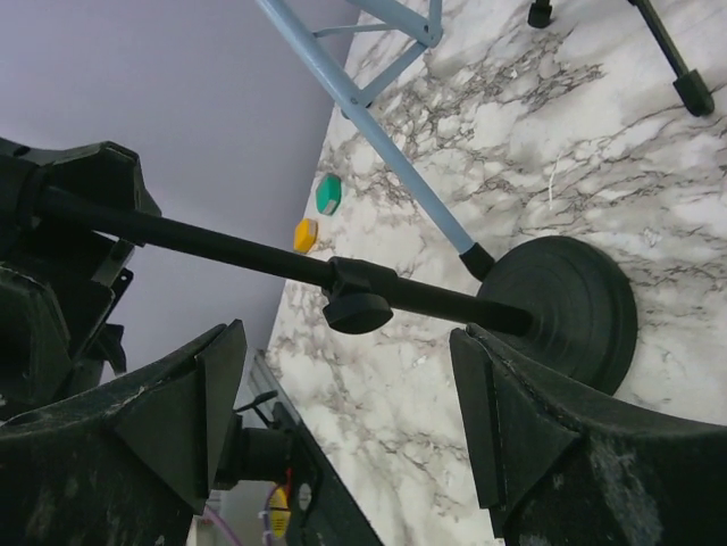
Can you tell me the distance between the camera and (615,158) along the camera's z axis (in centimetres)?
25.6

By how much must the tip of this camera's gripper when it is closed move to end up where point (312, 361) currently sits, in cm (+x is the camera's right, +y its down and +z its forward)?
(-6.5, 9.2, 43.9)

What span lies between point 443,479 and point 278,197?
0.59m

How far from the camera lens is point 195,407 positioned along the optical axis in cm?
10.8

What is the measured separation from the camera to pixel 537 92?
32.6 cm

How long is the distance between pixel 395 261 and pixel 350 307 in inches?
10.72

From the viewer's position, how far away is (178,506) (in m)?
0.10

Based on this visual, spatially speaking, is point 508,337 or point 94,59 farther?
point 94,59

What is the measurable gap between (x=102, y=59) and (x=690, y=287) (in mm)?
779

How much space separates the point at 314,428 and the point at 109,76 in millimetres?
595

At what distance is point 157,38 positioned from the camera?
680mm

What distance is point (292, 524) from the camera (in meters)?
0.52

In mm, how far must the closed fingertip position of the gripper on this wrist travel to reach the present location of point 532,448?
78

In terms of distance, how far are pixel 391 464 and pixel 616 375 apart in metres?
0.22

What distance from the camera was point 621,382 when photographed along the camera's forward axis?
0.730 feet

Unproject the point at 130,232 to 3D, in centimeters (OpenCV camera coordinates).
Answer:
(-10.4, -1.9, 19.5)

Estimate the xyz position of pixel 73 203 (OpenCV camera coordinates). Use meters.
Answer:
(-0.132, -0.033, 0.198)

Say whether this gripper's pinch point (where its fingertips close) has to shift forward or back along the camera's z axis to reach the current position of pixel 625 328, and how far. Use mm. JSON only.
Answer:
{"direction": "forward", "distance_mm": 71}

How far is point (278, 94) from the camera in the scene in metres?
0.77

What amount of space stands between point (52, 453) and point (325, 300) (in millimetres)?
537

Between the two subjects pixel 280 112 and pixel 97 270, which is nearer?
pixel 97 270

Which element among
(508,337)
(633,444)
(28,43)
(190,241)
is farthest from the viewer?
(28,43)

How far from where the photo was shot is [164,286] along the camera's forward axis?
0.74 metres

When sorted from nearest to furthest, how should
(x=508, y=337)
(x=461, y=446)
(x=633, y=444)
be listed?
(x=633, y=444) → (x=508, y=337) → (x=461, y=446)

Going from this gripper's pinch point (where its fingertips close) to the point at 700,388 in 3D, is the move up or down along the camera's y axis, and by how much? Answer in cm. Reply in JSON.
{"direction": "down", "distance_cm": 2.9}

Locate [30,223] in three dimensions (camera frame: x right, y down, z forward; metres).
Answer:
(-0.159, -0.025, 0.208)
